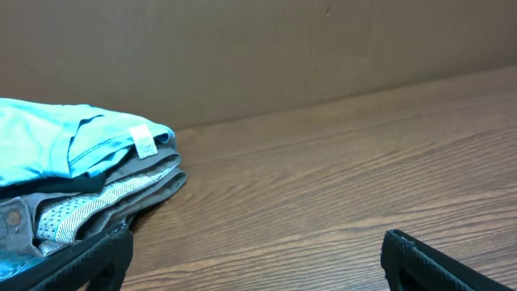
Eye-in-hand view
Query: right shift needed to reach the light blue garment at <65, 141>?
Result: No.
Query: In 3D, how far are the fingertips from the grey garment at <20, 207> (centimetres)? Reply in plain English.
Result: The Euclidean distance from the gripper fingertips to the grey garment at <20, 207> is 29.0 cm.
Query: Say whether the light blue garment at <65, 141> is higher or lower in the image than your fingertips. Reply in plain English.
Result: In the image, the light blue garment at <65, 141> appears higher than the fingertips.
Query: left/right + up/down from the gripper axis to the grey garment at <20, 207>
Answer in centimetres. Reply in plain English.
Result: To center the grey garment at <20, 207> on the tool axis, the gripper moves 23.8 cm to the left and 9.6 cm down.
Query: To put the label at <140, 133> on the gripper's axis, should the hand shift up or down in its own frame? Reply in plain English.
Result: To aim directly at the label at <140, 133>, the end effector must shift, in its own frame, down.
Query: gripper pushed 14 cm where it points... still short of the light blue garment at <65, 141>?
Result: Yes.
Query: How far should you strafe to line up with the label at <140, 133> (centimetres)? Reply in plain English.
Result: The side-to-side move that centers the gripper on the label at <140, 133> is 17.0 cm to the left.
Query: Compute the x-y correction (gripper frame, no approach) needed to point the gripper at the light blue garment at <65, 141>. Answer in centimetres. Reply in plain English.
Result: To line the gripper up with the light blue garment at <65, 141> in its own frame, it should move 22.9 cm to the left and 5.8 cm down.
